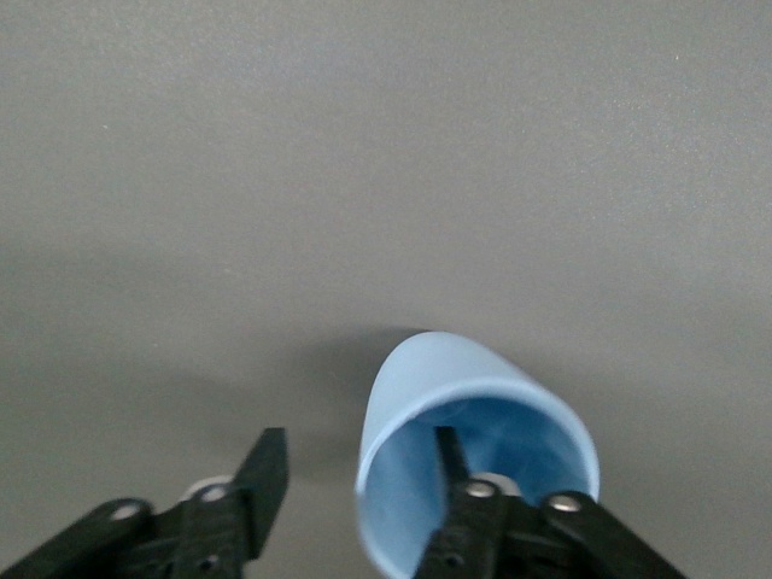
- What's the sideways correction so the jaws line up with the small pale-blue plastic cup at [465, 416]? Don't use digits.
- Right five centimetres.
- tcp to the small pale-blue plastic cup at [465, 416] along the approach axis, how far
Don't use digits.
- Six centimetres.
